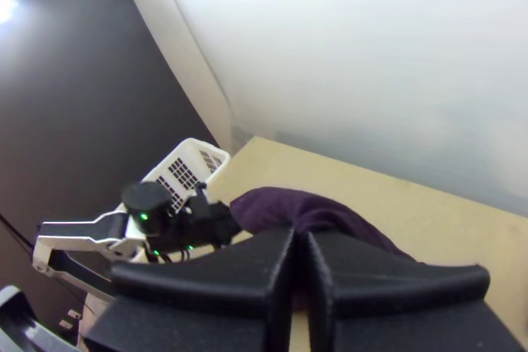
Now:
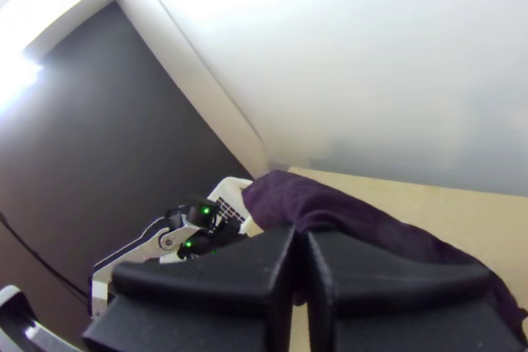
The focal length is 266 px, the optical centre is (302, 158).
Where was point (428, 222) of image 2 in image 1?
[392, 217]
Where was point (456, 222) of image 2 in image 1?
[422, 223]
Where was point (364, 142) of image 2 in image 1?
[336, 123]
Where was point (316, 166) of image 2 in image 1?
[281, 139]
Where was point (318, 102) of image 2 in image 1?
[294, 73]
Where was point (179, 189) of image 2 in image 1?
[140, 146]
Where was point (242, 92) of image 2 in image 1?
[217, 52]
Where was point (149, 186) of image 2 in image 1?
[110, 140]
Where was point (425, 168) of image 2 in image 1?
[395, 159]
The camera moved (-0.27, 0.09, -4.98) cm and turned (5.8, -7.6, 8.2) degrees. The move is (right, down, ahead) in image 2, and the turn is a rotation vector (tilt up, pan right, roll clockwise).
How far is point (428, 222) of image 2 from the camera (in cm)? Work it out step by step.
Match in image 1: (392, 217)
Lens distortion: too large to triangulate
Estimated depth ≈ 57.8 cm
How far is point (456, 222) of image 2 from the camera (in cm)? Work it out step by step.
Match in image 1: (422, 223)
Lens distortion: too large to triangulate
Estimated depth ≈ 53.1 cm
